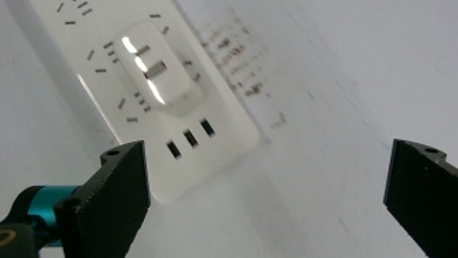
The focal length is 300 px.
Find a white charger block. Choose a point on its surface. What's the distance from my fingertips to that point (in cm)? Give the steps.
Where the fingertips would meet: pixel (258, 155), depth ≈ 11.2 cm
White charger block: pixel (150, 79), depth ≈ 21.1 cm
Forward = object depth - fingertip depth = 21.1 - 11.2 = 9.9 cm
Right of the fingertips ≈ -6.8 cm
Down from the fingertips ≈ -4.8 cm
Straight-line distance = √(forward² + right² + down²) = √(9.9² + (-6.8)² + (-4.8)²) = 12.9 cm
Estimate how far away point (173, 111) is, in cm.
21.2
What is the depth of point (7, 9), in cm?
24.2
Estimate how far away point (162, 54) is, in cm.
21.3
